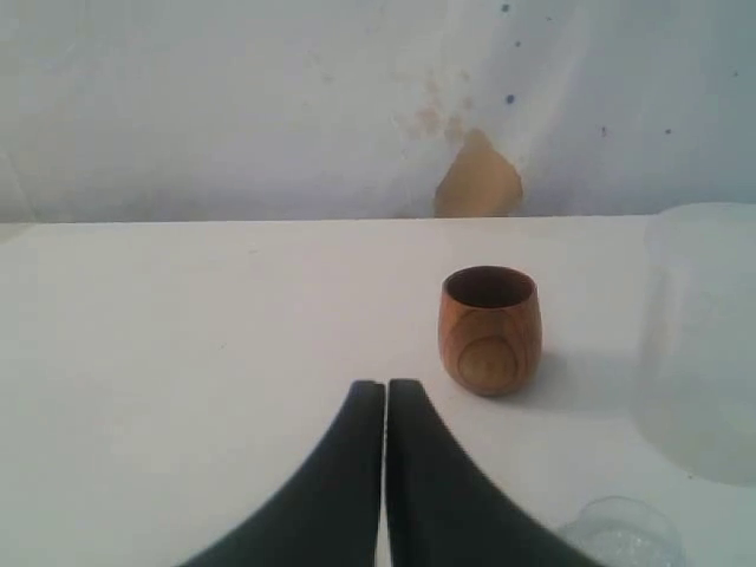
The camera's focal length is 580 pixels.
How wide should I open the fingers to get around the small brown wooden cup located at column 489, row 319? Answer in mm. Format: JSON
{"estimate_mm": 72}

